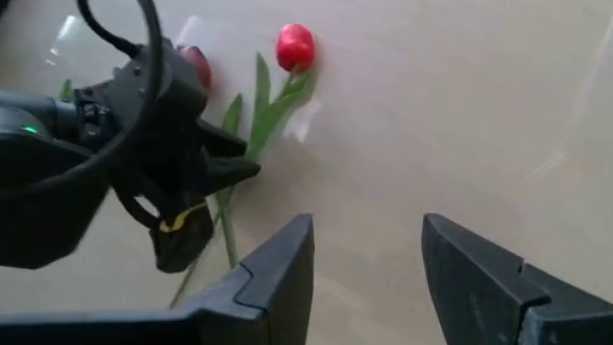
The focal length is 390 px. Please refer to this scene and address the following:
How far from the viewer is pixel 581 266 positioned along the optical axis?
27.1 centimetres

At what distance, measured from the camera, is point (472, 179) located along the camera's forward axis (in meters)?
0.305

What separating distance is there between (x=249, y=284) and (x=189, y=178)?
0.216 metres

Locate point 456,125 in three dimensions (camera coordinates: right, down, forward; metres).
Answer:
(0.126, -0.039, 0.316)

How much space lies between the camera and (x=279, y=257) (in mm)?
78

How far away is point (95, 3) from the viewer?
1.532 ft

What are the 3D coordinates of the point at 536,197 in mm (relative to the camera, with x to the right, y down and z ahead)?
(179, 20, 288)

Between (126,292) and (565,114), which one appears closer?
(565,114)

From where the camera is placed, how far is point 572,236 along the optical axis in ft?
0.906

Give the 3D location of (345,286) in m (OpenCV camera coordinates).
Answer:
(0.033, 0.095, 0.323)

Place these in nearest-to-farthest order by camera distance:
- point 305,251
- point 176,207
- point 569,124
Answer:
point 305,251 < point 176,207 < point 569,124

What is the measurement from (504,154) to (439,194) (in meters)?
0.061

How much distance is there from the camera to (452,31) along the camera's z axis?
1.083ft

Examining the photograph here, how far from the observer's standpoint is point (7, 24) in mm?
507

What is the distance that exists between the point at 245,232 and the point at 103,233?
15.5cm

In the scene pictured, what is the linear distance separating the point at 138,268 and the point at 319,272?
7.03 inches

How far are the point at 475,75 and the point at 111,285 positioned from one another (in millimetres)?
390

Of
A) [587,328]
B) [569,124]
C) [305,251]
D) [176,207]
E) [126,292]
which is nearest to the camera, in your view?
[587,328]

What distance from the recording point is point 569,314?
54 millimetres

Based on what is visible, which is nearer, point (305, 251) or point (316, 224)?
point (305, 251)

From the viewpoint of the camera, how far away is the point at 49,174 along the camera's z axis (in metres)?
0.184

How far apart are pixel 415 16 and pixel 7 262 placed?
13.18 inches

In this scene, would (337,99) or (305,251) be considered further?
(337,99)
